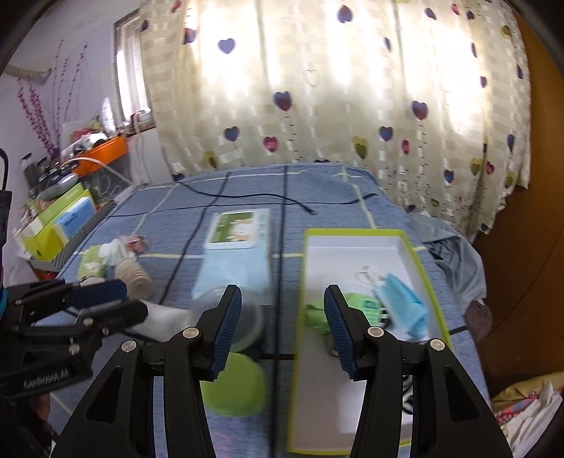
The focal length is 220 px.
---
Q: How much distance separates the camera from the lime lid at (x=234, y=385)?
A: 12.7 centimeters.
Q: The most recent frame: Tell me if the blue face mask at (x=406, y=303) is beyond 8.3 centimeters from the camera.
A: Yes.
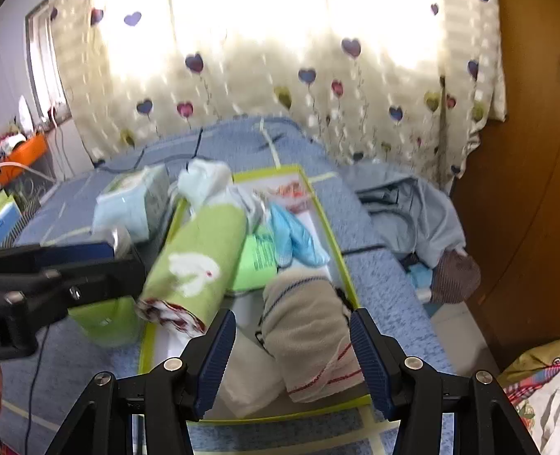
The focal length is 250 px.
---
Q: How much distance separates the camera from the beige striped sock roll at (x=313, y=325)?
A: 12.2 centimeters.
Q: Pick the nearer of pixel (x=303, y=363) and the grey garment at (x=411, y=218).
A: Pixel (x=303, y=363).
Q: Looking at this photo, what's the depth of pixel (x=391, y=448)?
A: 9.8 centimeters.
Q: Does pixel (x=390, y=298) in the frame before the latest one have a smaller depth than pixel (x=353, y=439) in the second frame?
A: No.
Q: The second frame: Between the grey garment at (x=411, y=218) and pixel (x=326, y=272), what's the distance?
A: 52.0 centimeters.
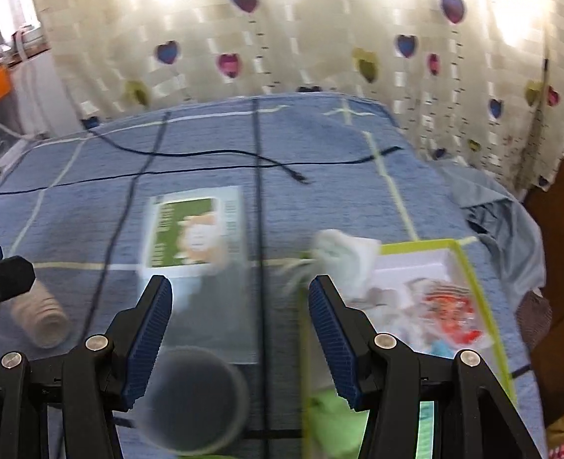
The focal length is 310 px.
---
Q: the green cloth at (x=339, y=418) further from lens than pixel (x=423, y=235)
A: No.
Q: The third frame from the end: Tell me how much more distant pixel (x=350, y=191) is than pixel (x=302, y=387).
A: 27.8 centimeters.
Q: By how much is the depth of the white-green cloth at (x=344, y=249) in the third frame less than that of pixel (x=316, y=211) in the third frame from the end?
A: 20.6 centimeters.
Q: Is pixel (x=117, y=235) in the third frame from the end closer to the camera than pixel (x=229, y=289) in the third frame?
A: No.
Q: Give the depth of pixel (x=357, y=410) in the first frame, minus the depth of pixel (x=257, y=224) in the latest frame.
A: -18.2 centimeters.
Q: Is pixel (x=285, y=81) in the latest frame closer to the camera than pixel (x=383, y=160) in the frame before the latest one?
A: Yes.
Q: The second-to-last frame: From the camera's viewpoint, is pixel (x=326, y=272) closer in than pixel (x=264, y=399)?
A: No.
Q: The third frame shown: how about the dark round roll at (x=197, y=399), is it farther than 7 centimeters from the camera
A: Yes.
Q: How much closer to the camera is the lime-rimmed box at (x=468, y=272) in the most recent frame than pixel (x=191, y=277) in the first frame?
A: 6.2 centimeters.
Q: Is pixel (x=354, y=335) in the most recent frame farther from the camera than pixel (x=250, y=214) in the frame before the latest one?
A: No.
